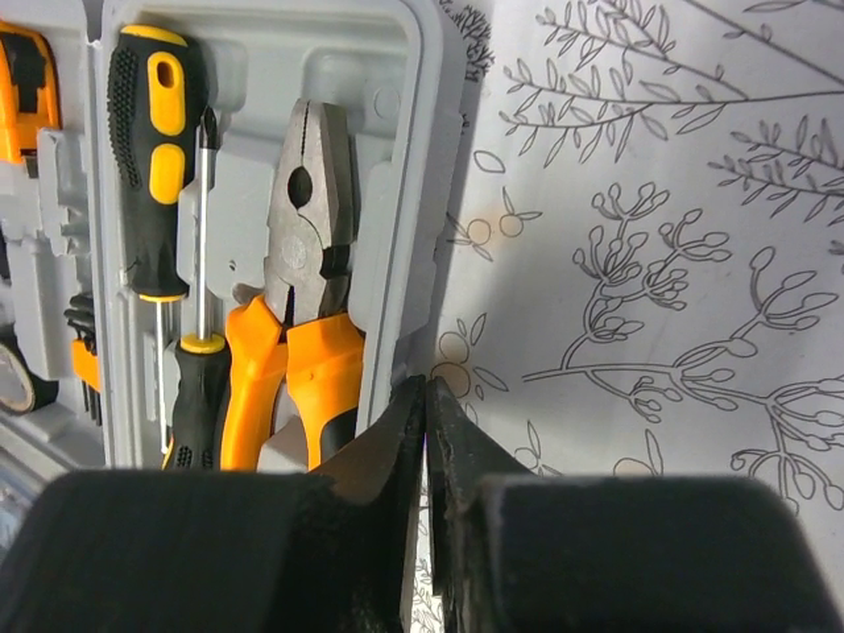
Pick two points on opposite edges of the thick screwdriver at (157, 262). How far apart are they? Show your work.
Actual size ≈ 13.1 cm
Edges: (157, 28), (157, 416)
Size in the image = 416 - 28 = 388 px
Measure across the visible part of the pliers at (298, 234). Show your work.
Actual size ≈ 7.9 cm
Edges: (291, 399), (305, 100)
Size in the image = √((305 - 291)² + (399 - 100)²) = 299 px
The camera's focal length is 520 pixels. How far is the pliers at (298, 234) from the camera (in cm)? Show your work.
Distance from the camera = focal length × actual size / size in the image = 520 × 7.9 / 299 = 13.7 cm
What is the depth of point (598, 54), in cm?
11.2
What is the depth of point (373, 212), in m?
0.13
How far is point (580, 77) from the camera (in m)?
0.12
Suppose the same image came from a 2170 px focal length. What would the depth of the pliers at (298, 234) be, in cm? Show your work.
Distance from the camera = focal length × actual size / size in the image = 2170 × 7.9 / 299 = 57.3 cm
